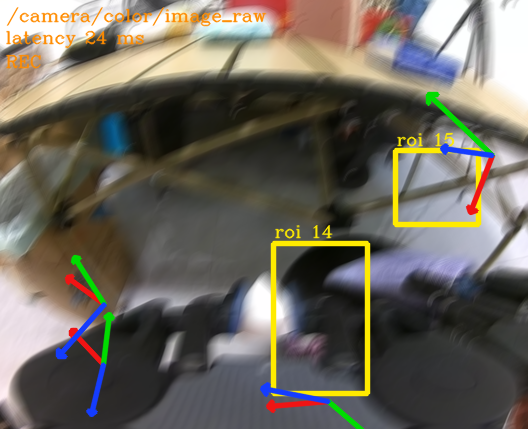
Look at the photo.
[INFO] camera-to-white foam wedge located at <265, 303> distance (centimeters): 13
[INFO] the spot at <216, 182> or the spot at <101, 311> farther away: spot at <101, 311>
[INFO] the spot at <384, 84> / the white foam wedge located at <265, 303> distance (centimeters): 14
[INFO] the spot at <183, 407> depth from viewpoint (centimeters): 4
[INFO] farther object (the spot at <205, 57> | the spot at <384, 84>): spot at <205, 57>
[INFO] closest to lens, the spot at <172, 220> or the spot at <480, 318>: spot at <480, 318>
